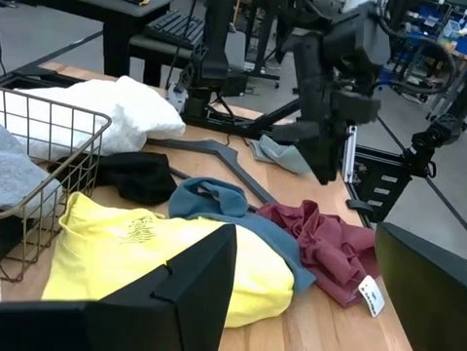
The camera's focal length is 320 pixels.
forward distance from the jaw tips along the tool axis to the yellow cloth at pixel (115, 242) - 21 cm
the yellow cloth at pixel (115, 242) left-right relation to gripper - left
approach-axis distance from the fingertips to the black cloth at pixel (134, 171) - 37 cm
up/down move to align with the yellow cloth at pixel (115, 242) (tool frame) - 13 cm down
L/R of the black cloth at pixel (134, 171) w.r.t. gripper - left
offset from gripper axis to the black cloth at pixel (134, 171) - 23 cm left and 10 cm down
